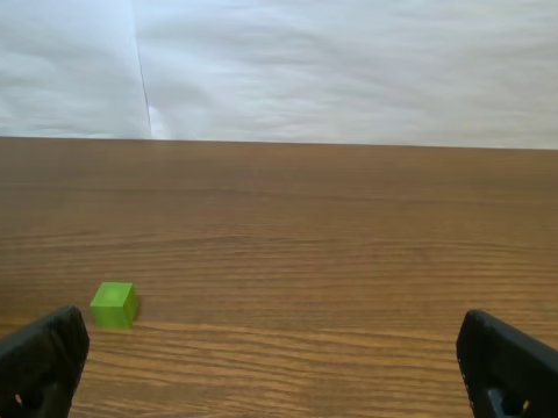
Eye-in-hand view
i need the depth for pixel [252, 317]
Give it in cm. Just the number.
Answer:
32.0
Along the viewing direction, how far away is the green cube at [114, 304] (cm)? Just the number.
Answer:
29.2
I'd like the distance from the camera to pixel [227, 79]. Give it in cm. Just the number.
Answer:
59.0
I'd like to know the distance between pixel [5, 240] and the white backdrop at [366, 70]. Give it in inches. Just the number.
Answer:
20.6
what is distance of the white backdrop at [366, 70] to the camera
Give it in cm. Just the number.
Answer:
57.8
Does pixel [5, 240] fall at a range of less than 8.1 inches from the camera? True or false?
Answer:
False.
